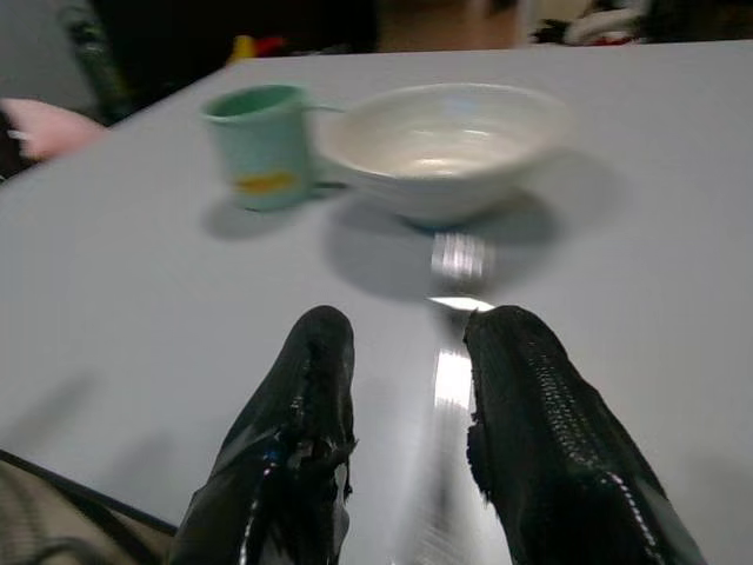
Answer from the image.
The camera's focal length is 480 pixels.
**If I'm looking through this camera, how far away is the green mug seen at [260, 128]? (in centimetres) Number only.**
35.9

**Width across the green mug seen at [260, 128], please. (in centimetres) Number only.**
7.3

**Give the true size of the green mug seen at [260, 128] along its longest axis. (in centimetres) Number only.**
10.7

